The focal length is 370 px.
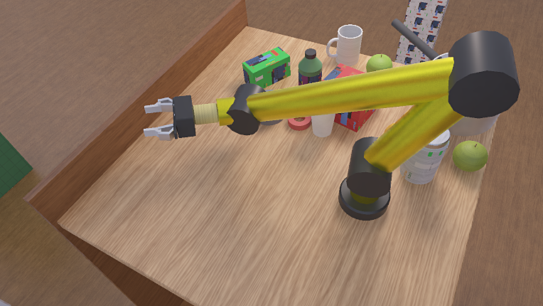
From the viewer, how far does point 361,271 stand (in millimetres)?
756

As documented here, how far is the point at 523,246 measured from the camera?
1715 mm

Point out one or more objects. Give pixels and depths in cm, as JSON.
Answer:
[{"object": "box", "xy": [267, 67], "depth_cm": 108.1}, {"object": "bottle", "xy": [310, 68], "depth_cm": 100.6}, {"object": "mug", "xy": [347, 45], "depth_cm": 111.1}]

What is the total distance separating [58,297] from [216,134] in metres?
1.276

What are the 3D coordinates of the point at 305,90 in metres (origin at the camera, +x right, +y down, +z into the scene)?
(0.066, -0.121, 0.734)

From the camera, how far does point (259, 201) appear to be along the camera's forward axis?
34.48 inches

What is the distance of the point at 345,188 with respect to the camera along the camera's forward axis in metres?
0.843

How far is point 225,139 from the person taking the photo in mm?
1005

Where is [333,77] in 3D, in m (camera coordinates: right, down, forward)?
(0.166, -0.200, 1.006)

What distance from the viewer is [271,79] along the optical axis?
1119 mm

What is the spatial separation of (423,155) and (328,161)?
0.747 ft

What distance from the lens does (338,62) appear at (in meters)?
1.174

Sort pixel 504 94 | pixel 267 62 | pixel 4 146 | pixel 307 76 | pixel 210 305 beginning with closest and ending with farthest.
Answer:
pixel 504 94
pixel 210 305
pixel 307 76
pixel 267 62
pixel 4 146

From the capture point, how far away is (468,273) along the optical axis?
1.652 meters

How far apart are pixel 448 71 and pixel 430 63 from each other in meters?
0.036

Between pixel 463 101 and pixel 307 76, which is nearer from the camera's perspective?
pixel 463 101

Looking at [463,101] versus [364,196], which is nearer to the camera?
[463,101]

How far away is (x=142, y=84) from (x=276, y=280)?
2212 millimetres
